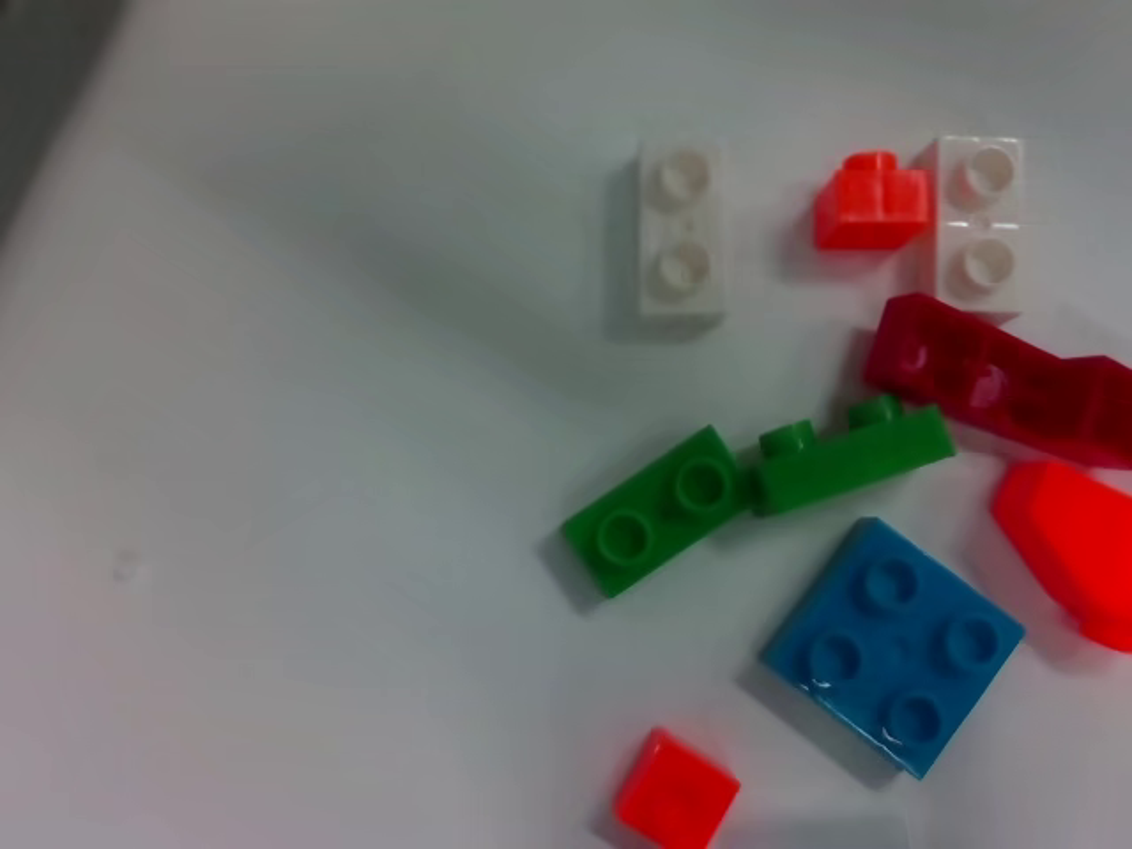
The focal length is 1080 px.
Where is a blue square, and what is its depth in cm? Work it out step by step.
Position in the image: (894, 646)
Edge pixels: (838, 718), (949, 569)
Size in the image = sqrt((949 - 838)^2 + (718 - 569)^2) = 186 px
Actual size: about 3.1 cm
Depth = focal length * actual size / size in the image = 1080 * 3.1 / 186 = 18.0 cm
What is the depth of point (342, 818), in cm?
18.4
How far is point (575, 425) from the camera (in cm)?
19.0
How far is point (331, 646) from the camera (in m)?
0.187
